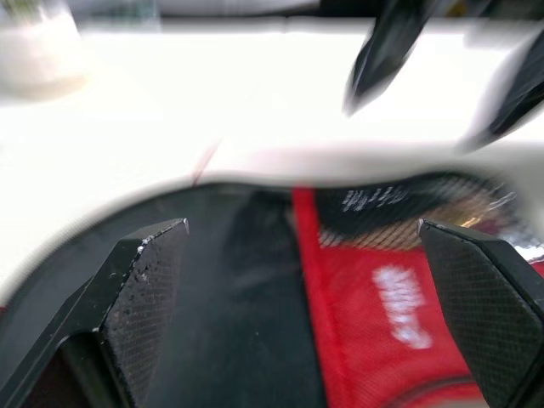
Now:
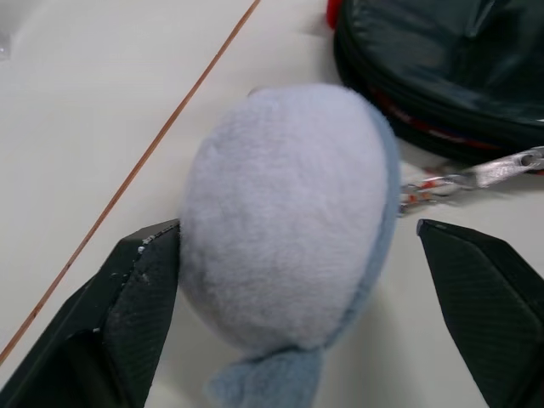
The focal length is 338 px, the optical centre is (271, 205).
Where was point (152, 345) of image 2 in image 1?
on the gripper
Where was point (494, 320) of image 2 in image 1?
on the gripper
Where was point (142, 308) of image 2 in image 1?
on the gripper
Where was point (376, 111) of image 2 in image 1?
out of view
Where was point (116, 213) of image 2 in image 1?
out of view
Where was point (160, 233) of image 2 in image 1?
on the gripper
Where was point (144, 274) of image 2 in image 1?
on the gripper
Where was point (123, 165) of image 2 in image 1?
out of view
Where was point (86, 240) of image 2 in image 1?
out of view
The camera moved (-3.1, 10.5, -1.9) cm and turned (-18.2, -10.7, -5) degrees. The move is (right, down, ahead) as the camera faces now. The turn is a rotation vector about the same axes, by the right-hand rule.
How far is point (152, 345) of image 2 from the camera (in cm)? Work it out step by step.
Same point in image 1: it moves with the camera, so can't triangulate
Estimated depth ≈ 7.3 cm
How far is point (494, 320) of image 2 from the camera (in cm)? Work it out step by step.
Same point in image 1: it moves with the camera, so can't triangulate
Estimated depth ≈ 6.6 cm
